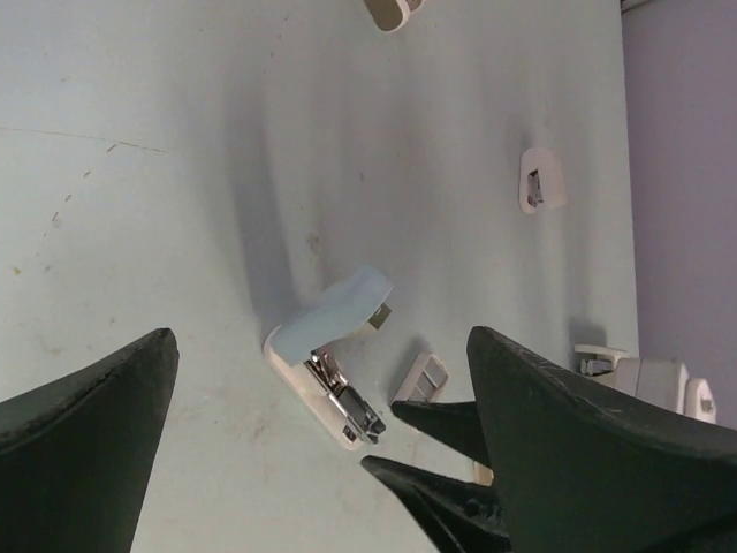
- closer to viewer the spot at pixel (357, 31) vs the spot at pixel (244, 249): The spot at pixel (244, 249).
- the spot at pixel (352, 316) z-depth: 8.6 inches.
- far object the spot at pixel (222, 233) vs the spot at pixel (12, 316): The spot at pixel (222, 233).
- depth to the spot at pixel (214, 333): 11.0 inches.
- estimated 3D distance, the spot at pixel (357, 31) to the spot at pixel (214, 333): 9.8 inches.
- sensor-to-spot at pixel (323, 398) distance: 12.3 inches.
